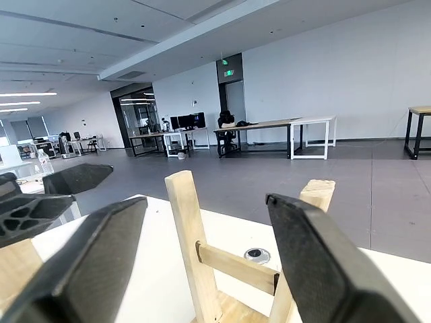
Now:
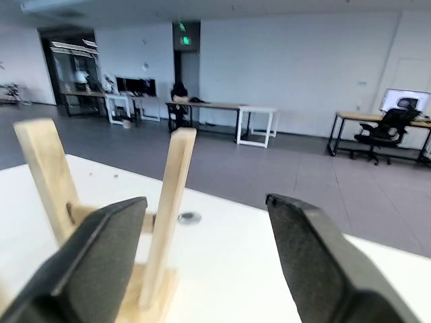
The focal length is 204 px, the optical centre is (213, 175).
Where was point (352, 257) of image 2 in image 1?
on the gripper
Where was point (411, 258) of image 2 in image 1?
out of view
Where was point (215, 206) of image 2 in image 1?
hidden
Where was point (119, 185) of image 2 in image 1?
hidden
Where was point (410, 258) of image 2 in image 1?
out of view
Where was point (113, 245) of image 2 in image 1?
on the gripper
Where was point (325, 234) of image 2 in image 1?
on the gripper
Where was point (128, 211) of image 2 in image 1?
on the gripper
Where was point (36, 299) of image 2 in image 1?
on the gripper
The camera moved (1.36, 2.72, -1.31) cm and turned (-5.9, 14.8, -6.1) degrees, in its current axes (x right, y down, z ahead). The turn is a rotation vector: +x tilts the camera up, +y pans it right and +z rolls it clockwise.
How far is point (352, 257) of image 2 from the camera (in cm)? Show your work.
Same point in image 1: it moves with the camera, so can't triangulate
Estimated depth ≈ 5.7 cm
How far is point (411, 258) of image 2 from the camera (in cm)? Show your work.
Same point in image 1: out of view, so can't triangulate
Estimated depth ≈ 37.3 cm
